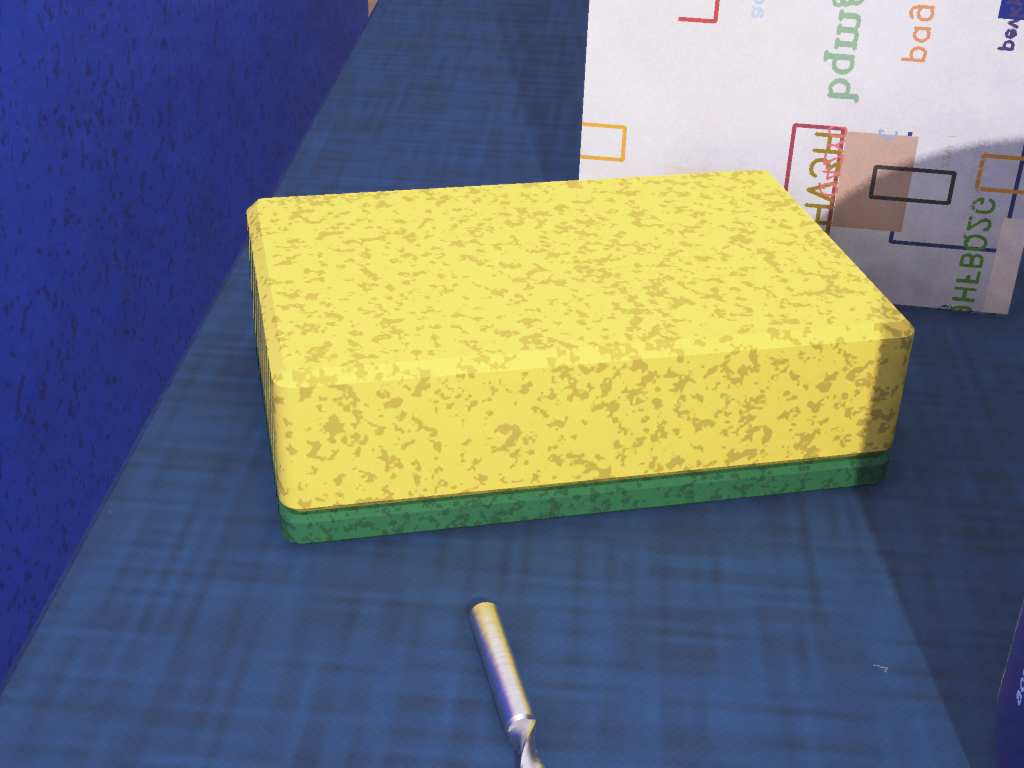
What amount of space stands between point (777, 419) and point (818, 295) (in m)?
0.023

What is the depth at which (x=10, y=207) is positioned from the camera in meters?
0.548

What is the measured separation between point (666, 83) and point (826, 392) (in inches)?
3.43

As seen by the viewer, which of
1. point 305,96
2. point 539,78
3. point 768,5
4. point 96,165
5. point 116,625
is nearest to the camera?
point 116,625

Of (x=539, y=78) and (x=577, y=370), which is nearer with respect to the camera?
(x=577, y=370)

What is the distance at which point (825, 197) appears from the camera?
1.018 feet

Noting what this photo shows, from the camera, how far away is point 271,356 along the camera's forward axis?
0.232 meters

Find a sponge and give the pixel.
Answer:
[562, 352]

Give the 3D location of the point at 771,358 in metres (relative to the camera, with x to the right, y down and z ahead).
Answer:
(0.043, -0.004, 0.241)

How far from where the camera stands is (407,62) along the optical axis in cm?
45.3

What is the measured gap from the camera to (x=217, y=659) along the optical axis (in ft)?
0.711

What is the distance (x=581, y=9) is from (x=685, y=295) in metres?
0.281

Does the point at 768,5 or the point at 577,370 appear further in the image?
the point at 768,5

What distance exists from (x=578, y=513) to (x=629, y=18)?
108mm

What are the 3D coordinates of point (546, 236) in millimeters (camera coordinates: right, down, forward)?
(6, -27, 270)

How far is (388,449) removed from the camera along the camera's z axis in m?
0.234

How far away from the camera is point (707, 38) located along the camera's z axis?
29.7 cm

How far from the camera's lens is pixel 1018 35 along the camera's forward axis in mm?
288
